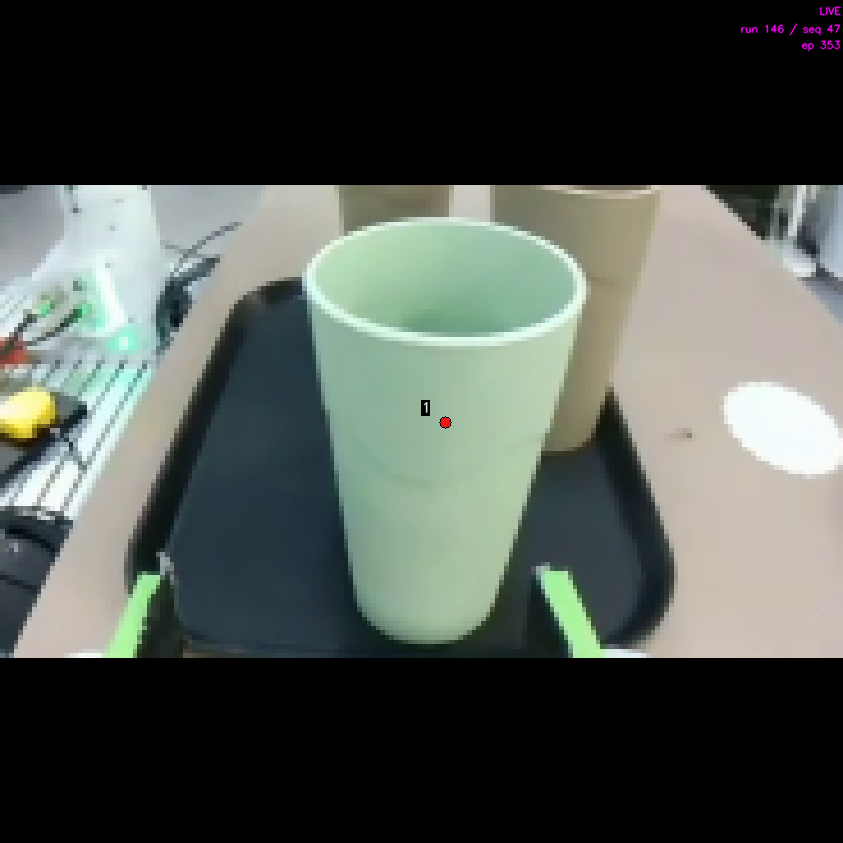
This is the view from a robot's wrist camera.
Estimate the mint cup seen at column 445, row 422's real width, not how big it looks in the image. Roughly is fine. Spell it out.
seven centimetres
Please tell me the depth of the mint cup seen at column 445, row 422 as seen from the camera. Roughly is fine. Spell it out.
eighteen centimetres
